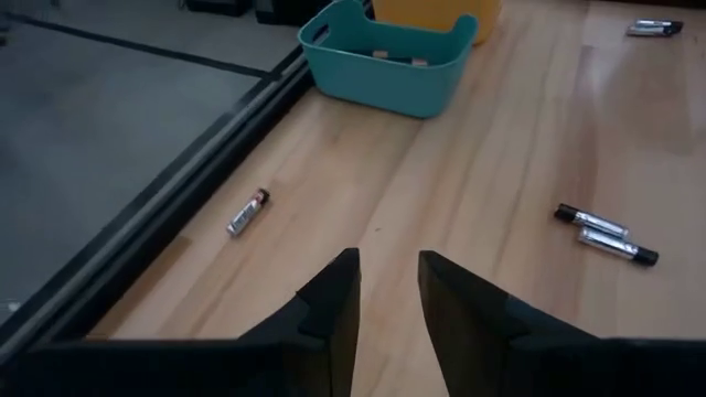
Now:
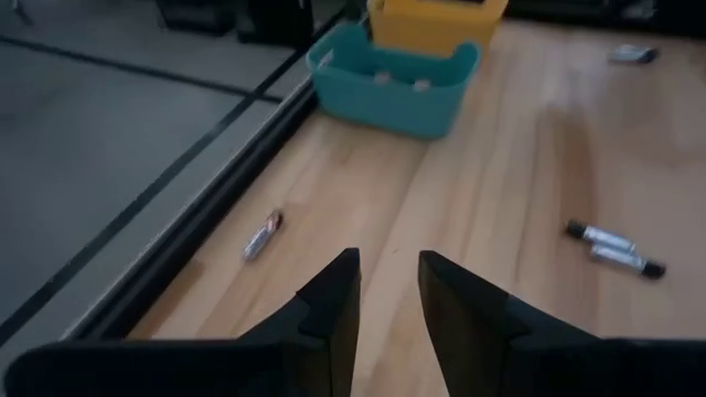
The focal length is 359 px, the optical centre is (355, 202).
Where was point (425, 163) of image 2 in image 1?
[416, 143]
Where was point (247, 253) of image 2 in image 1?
[231, 228]
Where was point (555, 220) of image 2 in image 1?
[545, 203]
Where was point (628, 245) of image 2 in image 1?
[620, 231]
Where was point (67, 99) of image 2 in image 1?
[92, 81]
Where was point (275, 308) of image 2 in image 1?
[253, 284]
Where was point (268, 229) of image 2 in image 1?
[253, 207]
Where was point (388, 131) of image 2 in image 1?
[382, 110]
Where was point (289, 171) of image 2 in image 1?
[279, 150]
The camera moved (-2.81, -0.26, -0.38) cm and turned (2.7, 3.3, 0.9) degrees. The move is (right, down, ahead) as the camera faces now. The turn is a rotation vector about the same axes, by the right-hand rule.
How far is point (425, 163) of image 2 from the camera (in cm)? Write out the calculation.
In image 1: (416, 143)
Lens distortion: small
Without the rotation = (416, 143) rotated by (-2.7, -3.3, -0.9) degrees = (394, 160)
Disparity in x = 394 - 425 = -31 px
Pixels from centre = 394 - 355 = 39 px
Depth = (focal length * move right - pixels from centre * move ahead) / disparity = (359 * (-2.81) - 39 * (-0.38)) / (-31) = (-1008.79 - (-14.82)) / (-31) = -993.97 / (-31) = 32.1 cm
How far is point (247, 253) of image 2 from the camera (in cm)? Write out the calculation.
In image 1: (231, 228)
Lens distortion: small
Without the rotation = (231, 228) rotated by (-2.7, -3.3, -0.9) degrees = (207, 248)
Disparity in x = 207 - 247 = -40 px
Pixels from centre = 207 - 355 = -148 px
Depth = (focal length * move right - pixels from centre * move ahead) / disparity = (359 * (-2.81) - (-148) * (-0.38)) / (-40) = (-1008.79 - 56.24) / (-40) = -1065.03 / (-40) = 26.6 cm
